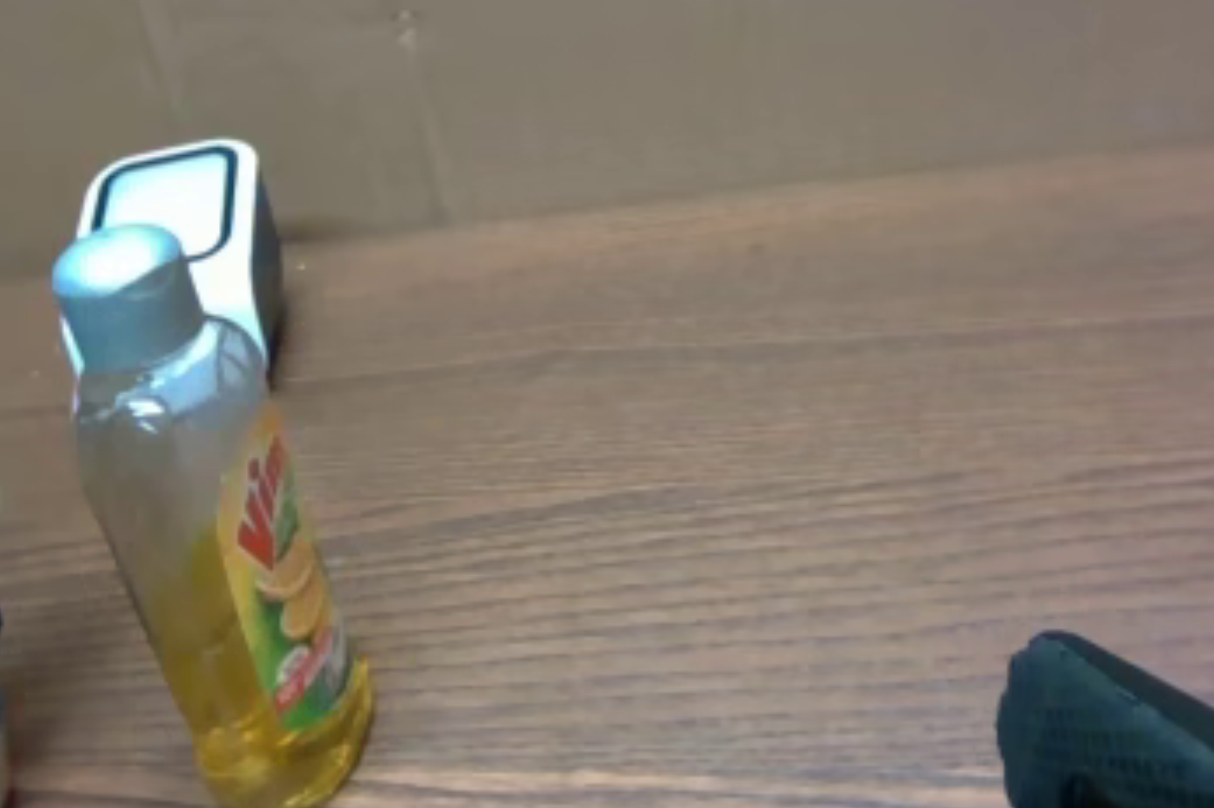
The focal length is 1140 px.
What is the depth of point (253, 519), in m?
0.276
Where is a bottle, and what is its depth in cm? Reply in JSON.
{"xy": [180, 445], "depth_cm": 26.3}
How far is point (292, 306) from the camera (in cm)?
60.2
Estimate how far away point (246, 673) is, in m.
0.291
